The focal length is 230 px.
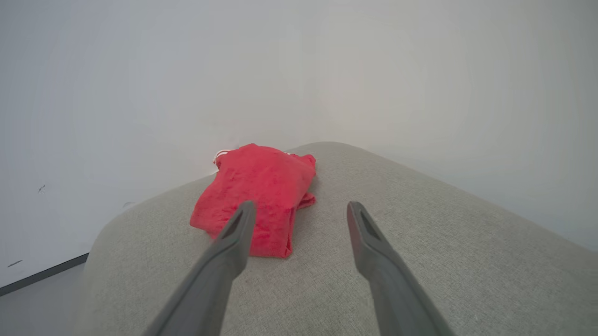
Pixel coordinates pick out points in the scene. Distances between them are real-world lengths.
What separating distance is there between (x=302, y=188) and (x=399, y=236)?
0.394ft

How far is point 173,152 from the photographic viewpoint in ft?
2.548

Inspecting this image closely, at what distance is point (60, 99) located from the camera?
580 mm

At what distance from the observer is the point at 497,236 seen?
25.4 cm

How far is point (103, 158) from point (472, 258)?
34.86 inches

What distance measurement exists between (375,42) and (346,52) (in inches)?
3.98

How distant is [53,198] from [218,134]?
0.510 m

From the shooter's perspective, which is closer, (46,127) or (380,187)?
(380,187)

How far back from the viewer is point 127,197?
75.9 centimetres

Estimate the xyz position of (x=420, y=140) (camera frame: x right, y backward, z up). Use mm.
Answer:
(277, -521, 63)

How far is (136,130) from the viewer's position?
69.7 cm

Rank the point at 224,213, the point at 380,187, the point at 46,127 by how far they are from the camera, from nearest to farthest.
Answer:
the point at 224,213
the point at 380,187
the point at 46,127

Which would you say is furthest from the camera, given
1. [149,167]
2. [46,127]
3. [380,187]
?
[149,167]

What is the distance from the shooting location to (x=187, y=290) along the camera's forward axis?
2.55 inches

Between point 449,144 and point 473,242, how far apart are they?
11.08 inches

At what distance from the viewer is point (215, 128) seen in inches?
32.09

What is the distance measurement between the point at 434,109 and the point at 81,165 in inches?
36.75

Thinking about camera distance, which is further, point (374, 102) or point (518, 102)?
point (374, 102)

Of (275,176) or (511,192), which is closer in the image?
(275,176)

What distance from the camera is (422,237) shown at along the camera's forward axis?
0.837 ft

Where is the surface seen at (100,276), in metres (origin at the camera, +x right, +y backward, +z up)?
(-0.238, -0.274, -0.130)

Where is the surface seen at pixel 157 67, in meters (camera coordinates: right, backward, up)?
(-0.401, -0.660, 0.290)

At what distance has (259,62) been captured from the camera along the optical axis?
0.788 m
